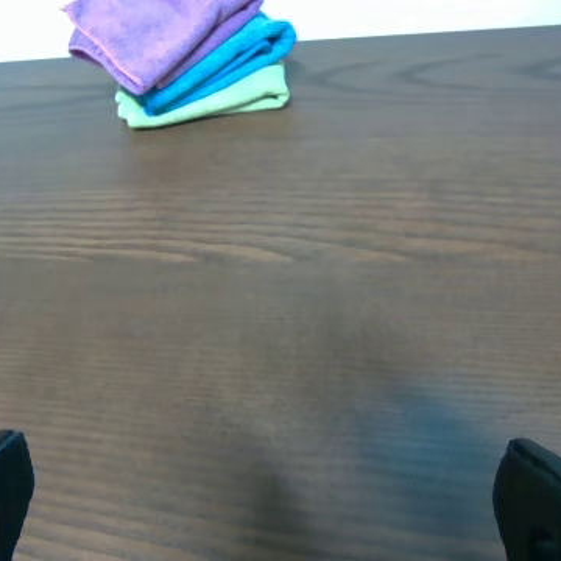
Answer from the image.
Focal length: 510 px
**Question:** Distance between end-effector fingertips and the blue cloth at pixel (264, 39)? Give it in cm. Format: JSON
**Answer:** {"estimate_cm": 42.5}

